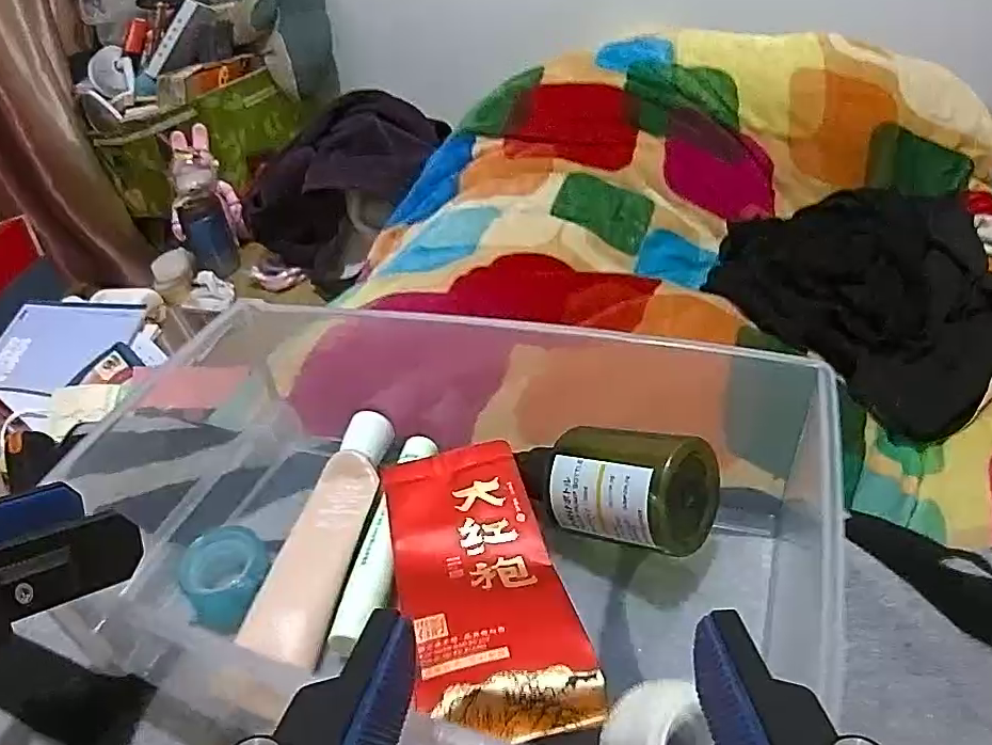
The arm must reach the red tea packet @ <489, 580>, starting from the white tape roll @ <654, 734>; which direction across the image is that, left or right?

left

With left and right reversed by mistake, which of the red tea packet @ <489, 580> or the dark green bottle @ <638, 491> would be picked as 'the one on the left'?

the dark green bottle

To carry the dark green bottle @ <638, 491> over to the slim pale-green tube @ <363, 590>, should the arm head toward the left side of the frame?

yes

Which direction, left or right, is a sideways-moving arm going if it passes over the peach tube @ <307, 569> before the white tape roll @ <654, 734>?

right

Which side edge, right or left, could the peach tube @ <307, 569> reach only after the longer sideways trip?

right

